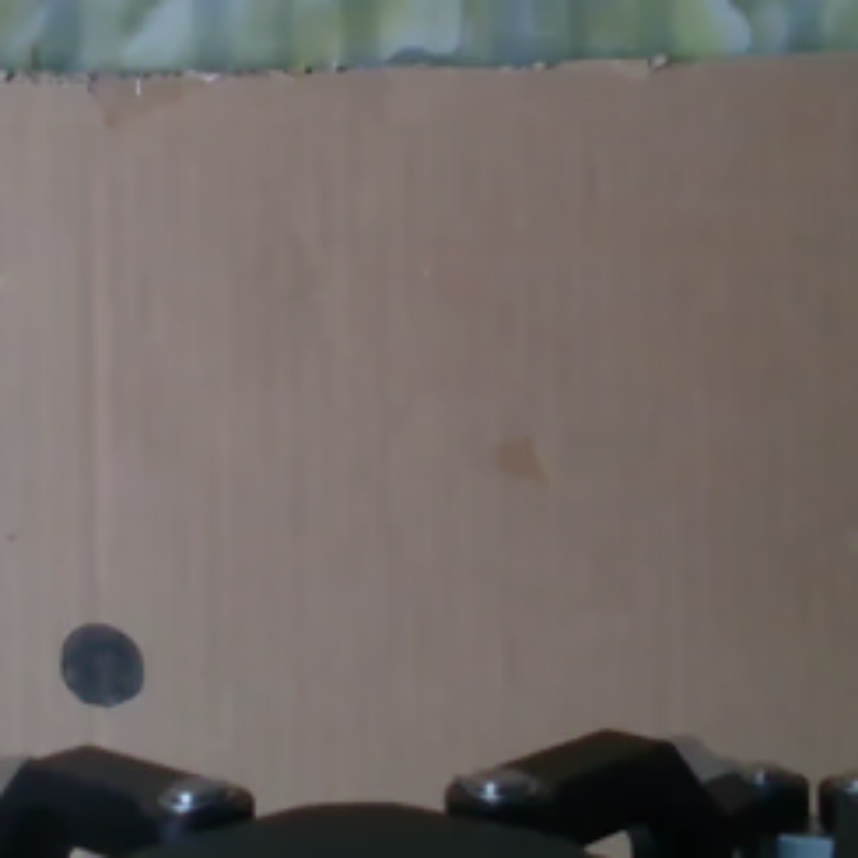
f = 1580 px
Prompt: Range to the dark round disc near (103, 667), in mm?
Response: 410

